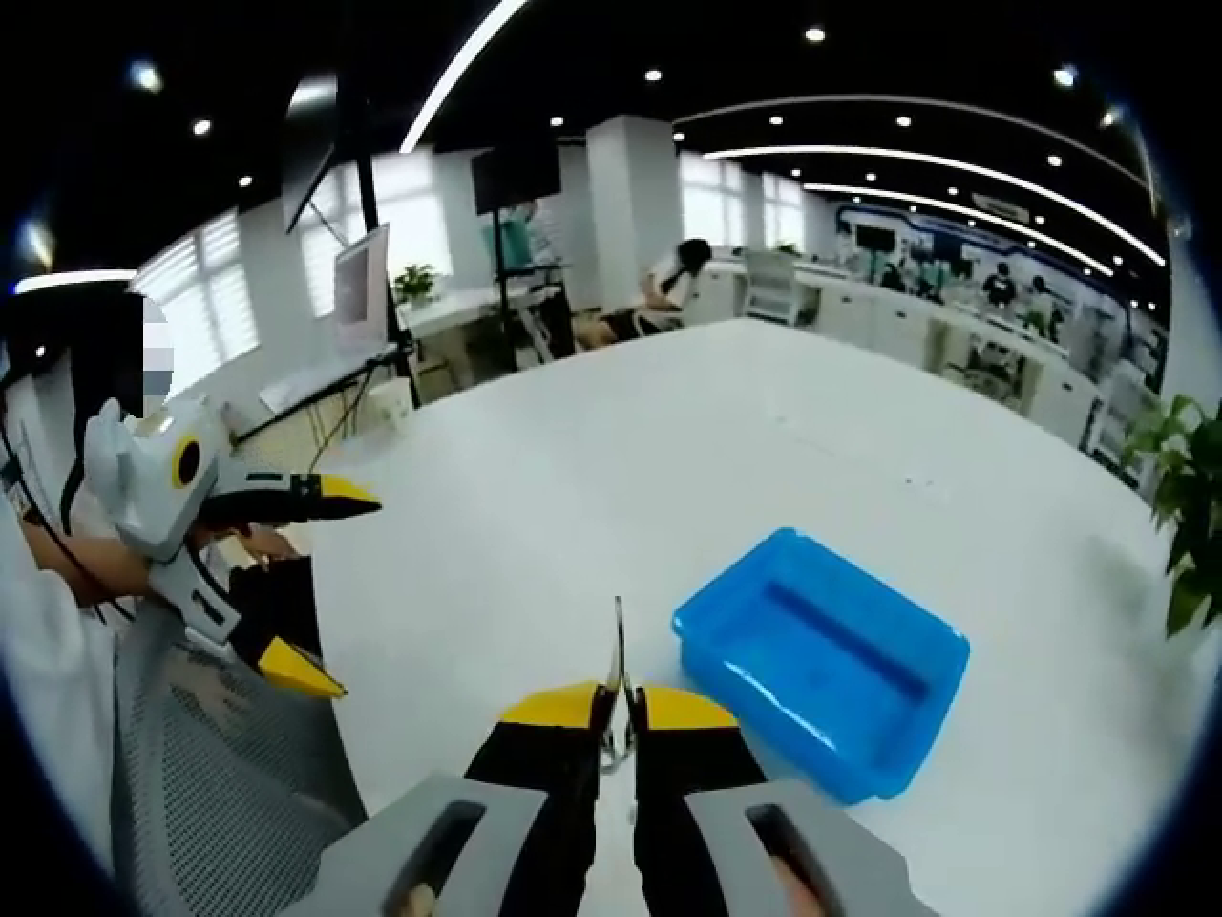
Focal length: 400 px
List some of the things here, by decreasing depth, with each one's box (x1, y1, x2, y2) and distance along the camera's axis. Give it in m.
- black monitor: [855, 224, 895, 254]; 3.756 m
- white office chair: [743, 250, 802, 327]; 2.550 m
- green leafy plant: [393, 264, 437, 304]; 2.468 m
- white desk: [397, 283, 535, 338]; 1.948 m
- black monitor: [472, 138, 561, 214]; 1.372 m
- white desk: [260, 344, 393, 415]; 0.551 m
- blue plastic tray: [672, 529, 970, 804]; 0.213 m

